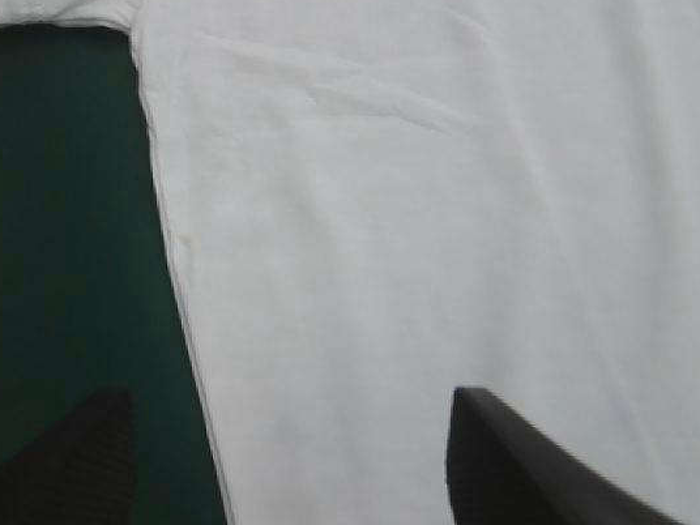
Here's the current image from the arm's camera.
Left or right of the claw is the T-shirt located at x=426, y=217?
My answer: right.
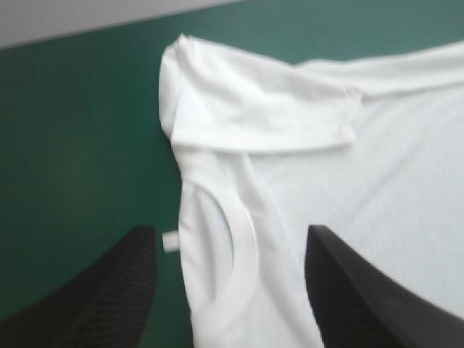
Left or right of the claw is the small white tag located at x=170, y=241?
My answer: left.
